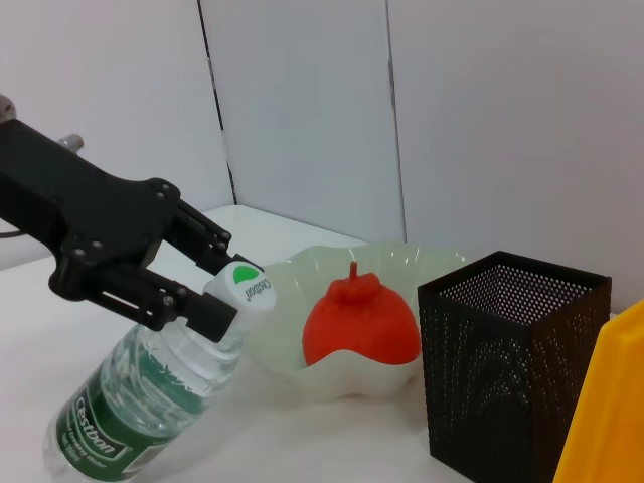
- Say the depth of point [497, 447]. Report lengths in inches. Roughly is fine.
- 13 in.
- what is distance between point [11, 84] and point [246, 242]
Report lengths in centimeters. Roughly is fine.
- 36 cm.
